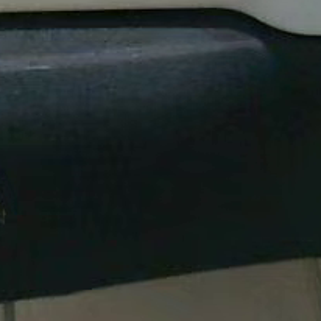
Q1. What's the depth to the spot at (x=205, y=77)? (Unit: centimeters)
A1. approximately 20.8 centimeters

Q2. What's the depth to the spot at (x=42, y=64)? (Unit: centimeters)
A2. approximately 20.3 centimeters

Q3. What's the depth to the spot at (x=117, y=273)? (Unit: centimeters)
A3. approximately 24.4 centimeters

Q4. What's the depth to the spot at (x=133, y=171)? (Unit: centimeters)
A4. approximately 21.8 centimeters

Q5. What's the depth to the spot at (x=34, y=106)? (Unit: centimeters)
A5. approximately 20.1 centimeters

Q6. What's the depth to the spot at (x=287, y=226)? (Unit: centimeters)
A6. approximately 24.7 centimeters

